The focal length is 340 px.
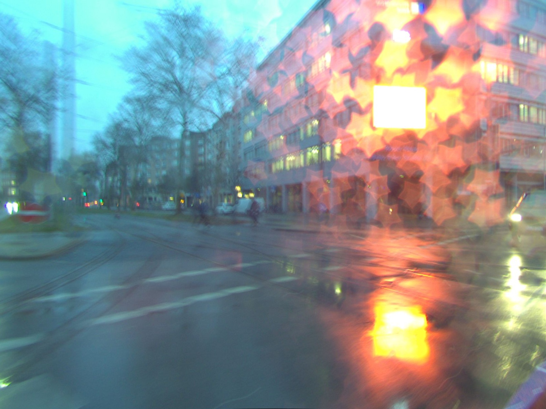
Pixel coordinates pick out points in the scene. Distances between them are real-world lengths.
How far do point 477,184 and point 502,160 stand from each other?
3.16 metres

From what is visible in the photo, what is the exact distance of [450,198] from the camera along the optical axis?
32896 millimetres

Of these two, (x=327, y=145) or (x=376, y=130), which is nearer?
(x=376, y=130)

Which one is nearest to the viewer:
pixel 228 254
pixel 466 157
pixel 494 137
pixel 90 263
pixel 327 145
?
pixel 90 263

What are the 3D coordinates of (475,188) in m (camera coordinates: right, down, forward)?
(19.52, -1.49, 32.57)

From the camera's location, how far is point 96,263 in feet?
27.9

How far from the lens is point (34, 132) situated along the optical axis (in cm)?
3049

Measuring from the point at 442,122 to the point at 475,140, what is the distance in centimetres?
404

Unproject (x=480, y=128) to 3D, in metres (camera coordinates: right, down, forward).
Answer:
(17.75, -6.24, 28.74)

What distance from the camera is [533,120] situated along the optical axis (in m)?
32.3

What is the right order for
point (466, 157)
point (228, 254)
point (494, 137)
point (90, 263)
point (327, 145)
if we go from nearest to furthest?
1. point (90, 263)
2. point (228, 254)
3. point (494, 137)
4. point (466, 157)
5. point (327, 145)

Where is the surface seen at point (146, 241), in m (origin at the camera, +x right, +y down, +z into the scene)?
(-4.94, 1.38, 13.24)

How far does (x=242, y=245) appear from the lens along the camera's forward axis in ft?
38.9

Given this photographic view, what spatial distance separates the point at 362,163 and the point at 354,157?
1.48m

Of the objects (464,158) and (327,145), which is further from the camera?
(327,145)

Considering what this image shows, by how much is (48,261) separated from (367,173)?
83.6 ft

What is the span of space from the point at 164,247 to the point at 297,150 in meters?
32.8

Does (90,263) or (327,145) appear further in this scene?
(327,145)

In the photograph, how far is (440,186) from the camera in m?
33.9

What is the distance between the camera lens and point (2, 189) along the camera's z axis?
9.18m

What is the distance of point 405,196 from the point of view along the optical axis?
38.1 m

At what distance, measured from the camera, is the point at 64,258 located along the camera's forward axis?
9534 mm

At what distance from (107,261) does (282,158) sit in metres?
38.7
